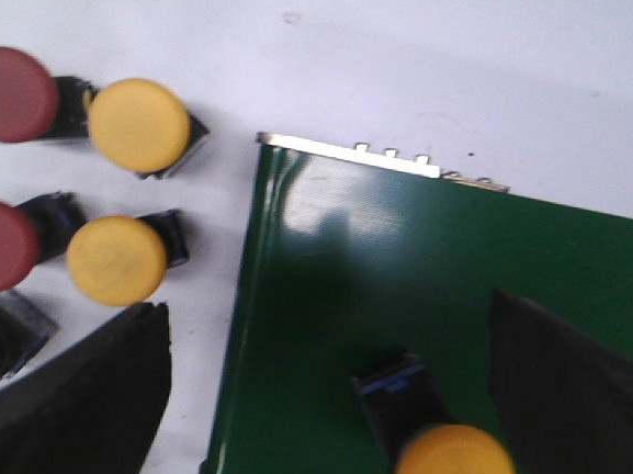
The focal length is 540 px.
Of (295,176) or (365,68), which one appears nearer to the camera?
(295,176)

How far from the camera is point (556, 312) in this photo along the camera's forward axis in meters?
0.248

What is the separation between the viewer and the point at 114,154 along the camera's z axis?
0.713 feet

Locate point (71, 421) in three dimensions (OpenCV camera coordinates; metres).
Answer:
(-0.034, 0.026, 0.077)

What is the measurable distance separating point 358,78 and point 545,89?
111 millimetres

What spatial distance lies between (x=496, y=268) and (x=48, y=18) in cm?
25.6

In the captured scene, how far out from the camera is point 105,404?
0.287 ft

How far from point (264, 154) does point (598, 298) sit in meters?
0.167

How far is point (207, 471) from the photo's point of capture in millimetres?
243

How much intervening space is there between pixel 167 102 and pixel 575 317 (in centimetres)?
20.4

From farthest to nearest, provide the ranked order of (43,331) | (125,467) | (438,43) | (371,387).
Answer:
(438,43), (43,331), (371,387), (125,467)

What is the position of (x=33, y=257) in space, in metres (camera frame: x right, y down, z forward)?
(-0.113, 0.008, 0.220)

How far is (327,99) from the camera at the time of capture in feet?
0.975

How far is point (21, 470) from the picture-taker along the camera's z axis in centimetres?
6.6

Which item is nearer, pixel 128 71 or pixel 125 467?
pixel 125 467

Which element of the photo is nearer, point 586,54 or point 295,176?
point 295,176

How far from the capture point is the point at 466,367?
246mm

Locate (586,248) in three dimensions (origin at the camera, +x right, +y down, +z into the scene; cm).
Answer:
(12.4, 0.5, 24.6)

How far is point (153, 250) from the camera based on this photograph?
0.728 ft

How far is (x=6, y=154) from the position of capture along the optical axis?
11.15 inches

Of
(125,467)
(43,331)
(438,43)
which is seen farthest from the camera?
(438,43)

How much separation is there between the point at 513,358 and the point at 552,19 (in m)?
0.270

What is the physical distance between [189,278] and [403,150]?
5.49 inches
